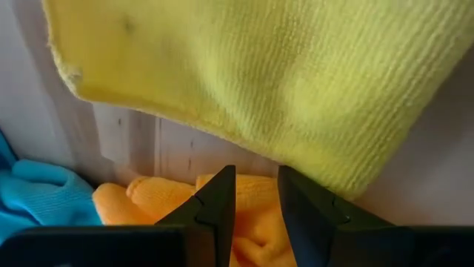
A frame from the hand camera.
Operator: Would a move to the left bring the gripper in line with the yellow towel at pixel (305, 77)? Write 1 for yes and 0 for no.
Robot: 0
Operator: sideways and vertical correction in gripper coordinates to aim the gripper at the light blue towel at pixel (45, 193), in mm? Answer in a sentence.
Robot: The gripper should go 158 mm to the left and 48 mm down.
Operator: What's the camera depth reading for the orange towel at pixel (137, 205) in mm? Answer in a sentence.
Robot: The camera is 145 mm from the orange towel at pixel (137, 205).
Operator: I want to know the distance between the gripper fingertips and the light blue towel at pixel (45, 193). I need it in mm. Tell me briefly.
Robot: The gap is 176 mm.
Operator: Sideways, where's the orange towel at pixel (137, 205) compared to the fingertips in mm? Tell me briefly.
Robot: Around 72 mm to the left.
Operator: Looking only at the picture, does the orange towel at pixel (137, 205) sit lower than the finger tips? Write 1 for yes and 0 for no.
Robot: 1.
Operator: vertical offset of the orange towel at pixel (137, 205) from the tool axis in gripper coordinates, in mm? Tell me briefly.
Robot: Move the gripper 34 mm down.
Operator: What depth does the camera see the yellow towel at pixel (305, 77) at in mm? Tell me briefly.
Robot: Roughly 85 mm from the viewpoint.
